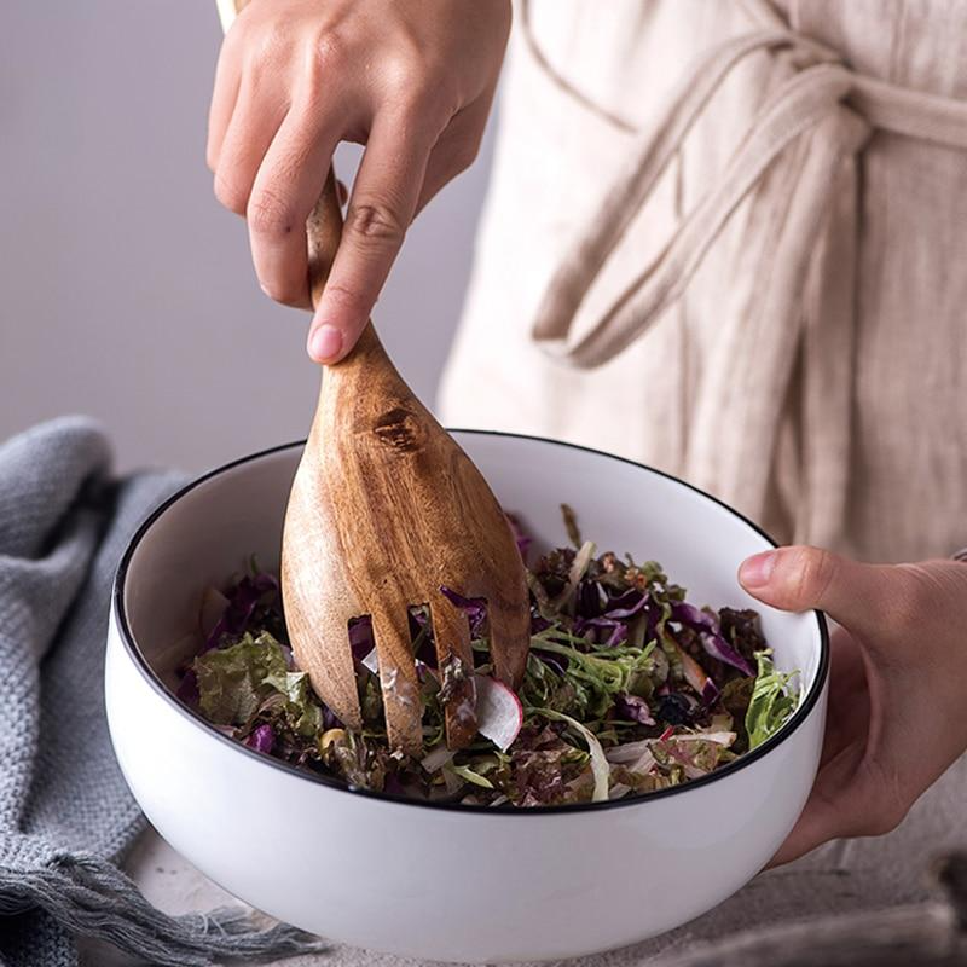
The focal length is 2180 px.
**How much is the width of the wooden salad fork? Roughly is fine.**
7 cm

**Tell me the distance from the camera to the black rim of bowl. Roughly is fine.**
54 cm

**Estimate the physical length of the black rim of bowl from the picture. Roughly is fine.**
19 cm

**please estimate depth for the wooden salad fork
Roughly is fine.**
63 cm

